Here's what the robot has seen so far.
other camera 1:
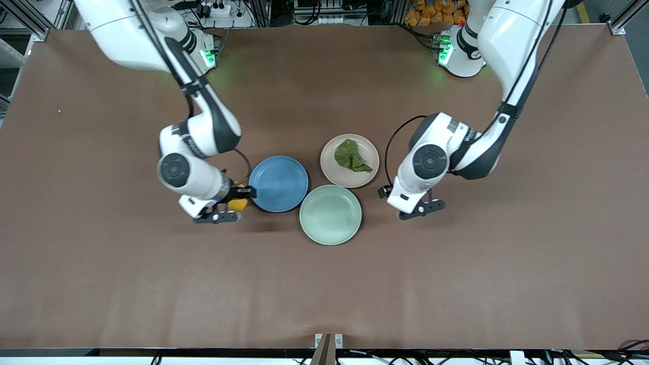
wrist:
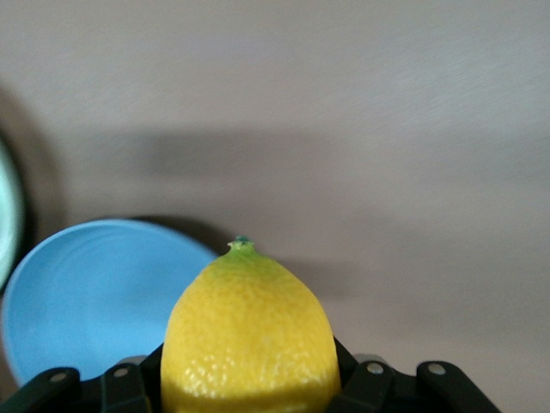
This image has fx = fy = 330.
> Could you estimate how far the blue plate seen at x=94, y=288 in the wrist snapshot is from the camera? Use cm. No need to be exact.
It's roughly 23 cm from the lens.
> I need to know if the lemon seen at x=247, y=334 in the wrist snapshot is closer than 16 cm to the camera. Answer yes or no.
Yes
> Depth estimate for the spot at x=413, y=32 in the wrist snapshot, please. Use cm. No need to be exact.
About 18 cm from the camera.
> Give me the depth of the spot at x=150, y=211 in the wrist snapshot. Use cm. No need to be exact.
It's roughly 23 cm from the lens.
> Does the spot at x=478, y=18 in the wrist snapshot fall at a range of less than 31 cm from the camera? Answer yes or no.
Yes
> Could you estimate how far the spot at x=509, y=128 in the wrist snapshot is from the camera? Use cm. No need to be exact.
Roughly 19 cm from the viewpoint.
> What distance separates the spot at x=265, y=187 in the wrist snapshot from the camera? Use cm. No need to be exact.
21 cm, roughly.
